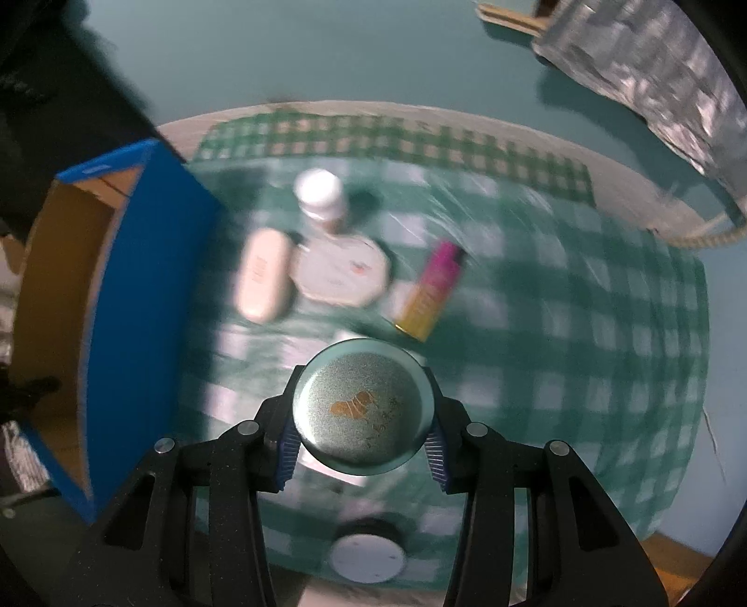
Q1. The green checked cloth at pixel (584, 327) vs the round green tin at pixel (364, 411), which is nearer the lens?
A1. The round green tin.

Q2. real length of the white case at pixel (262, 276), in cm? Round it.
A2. 7 centimetres.

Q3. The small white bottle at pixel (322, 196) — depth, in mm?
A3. 177 millimetres.

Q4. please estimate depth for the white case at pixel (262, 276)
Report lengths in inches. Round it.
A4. 8 inches.

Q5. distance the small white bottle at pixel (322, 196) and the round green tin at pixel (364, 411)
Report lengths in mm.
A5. 141 millimetres.

